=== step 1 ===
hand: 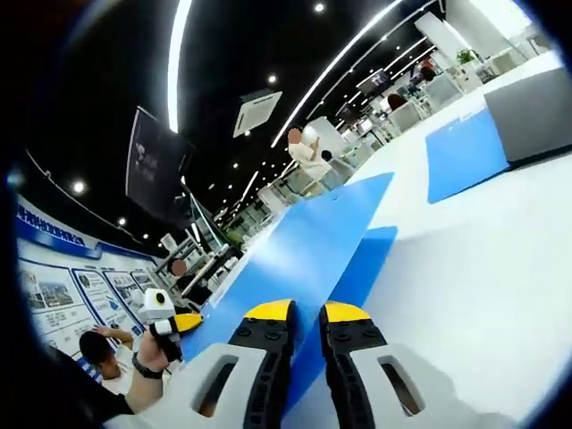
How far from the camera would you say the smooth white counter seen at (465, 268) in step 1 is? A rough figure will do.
~4 in.
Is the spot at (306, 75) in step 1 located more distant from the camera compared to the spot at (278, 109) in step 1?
No.
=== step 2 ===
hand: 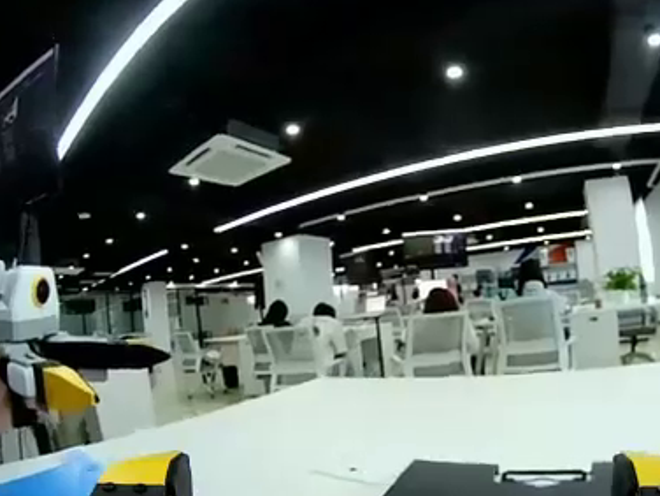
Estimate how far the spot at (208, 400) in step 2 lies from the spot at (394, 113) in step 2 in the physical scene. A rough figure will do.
~151 in.
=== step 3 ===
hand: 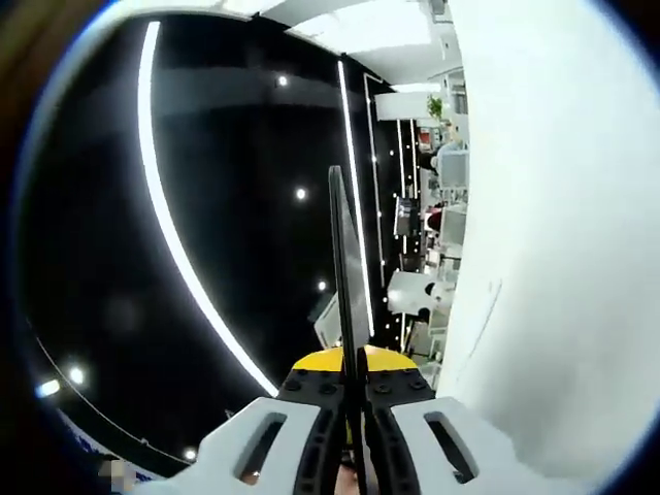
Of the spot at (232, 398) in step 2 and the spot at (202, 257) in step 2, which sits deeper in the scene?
The spot at (202, 257) in step 2.
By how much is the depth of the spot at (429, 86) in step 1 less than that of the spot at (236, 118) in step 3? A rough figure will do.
14 in.
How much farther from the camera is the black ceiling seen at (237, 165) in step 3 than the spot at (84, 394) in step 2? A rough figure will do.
75 in.
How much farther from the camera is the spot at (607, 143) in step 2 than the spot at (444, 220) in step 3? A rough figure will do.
61 in.
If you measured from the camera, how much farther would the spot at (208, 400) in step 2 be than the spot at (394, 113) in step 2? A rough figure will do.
~23 in.
